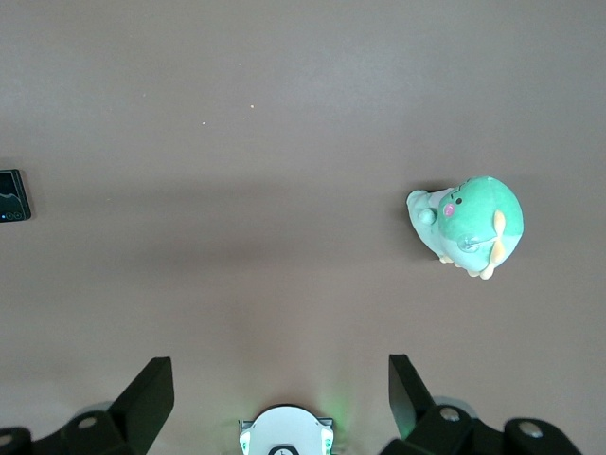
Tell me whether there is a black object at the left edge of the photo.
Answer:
Yes, there is.
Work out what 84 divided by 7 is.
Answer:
84 divided by 7 is 12.
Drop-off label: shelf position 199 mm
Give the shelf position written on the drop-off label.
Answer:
199 mm
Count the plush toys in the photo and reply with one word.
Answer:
One
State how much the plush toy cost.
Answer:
I can't tell the plush toy's price from a photo.
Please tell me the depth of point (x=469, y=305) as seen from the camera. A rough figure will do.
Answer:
669 millimetres
